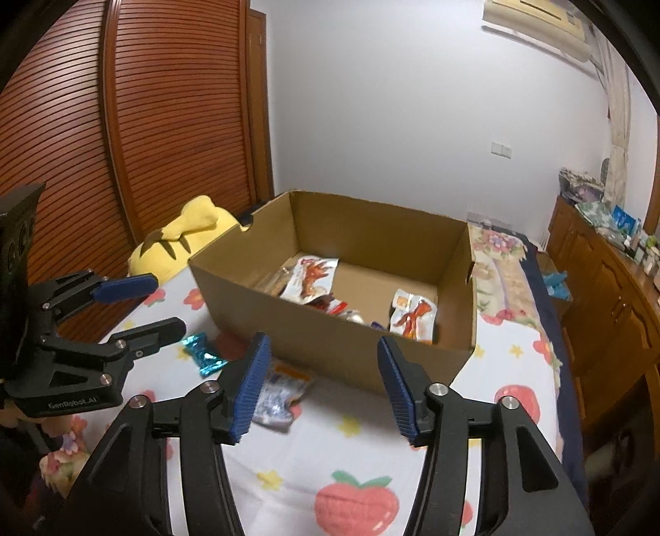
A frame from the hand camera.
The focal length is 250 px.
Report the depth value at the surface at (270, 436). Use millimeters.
Approximately 222 millimeters.
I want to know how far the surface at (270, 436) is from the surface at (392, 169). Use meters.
Straight line: 2.010 meters.
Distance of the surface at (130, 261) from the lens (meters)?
That's 0.581 meters.
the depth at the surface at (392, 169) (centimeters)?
Looks like 185.9 centimeters.
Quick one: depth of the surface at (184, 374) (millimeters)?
Depth: 277 millimeters.
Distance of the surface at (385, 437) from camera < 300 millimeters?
yes
